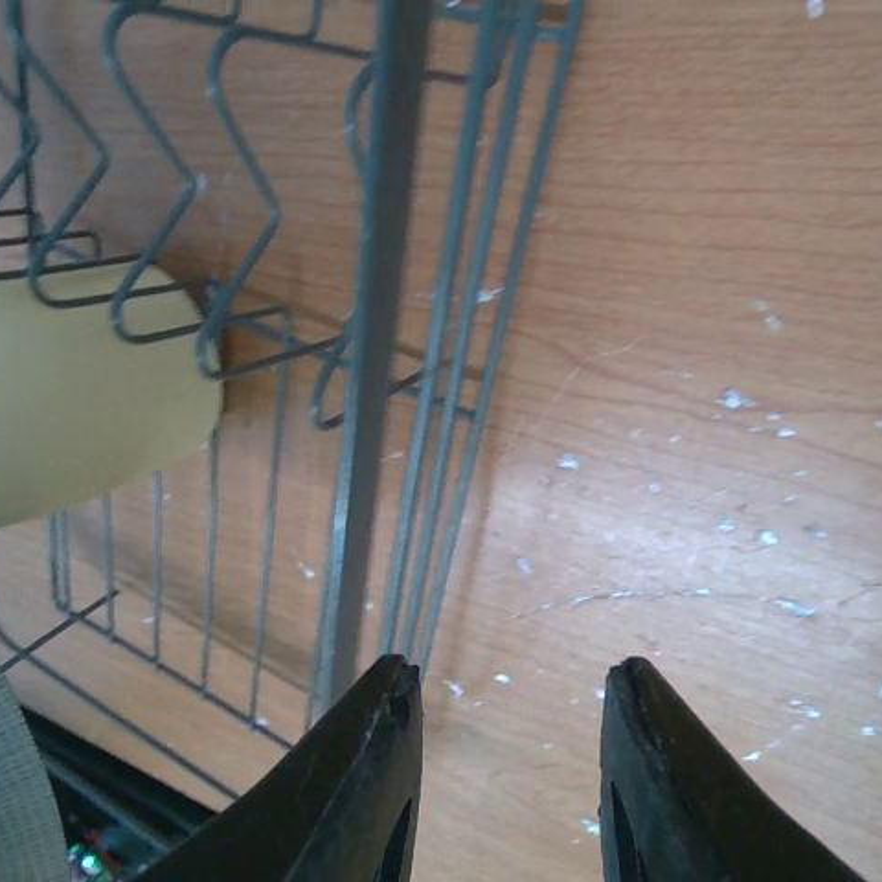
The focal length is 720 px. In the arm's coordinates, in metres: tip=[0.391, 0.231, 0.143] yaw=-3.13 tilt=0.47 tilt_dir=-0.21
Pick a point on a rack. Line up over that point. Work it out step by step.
Rack: at (274, 348)
Spot straight below the gripper: (721, 397)
Error right in the picture ≈ -0.162 m
Error up in the picture ≈ -0.002 m
Picture right, in the arm's axes = (cos(yaw), sin(yaw)) = (cos(-3.13), sin(-3.13)) = (-1.000, -0.012)
Picture up, in the arm's axes = (-sin(yaw), cos(yaw)) = (0.012, -1.000)
Move = error right × picture right + error up × picture up = -0.162 × (-1.000, -0.012) + (-0.002) × (0.012, -1.000) = (0.162, 0.004) m
New position = tip + move = (0.391, 0.231) + (0.162, 0.004) = (0.553, 0.235) m
Distance to move = √(0.162² + 0.004²) = 0.162 m
Lined up to begin with (within 0.02 m)? 0.162 ≥ 0.02, so no
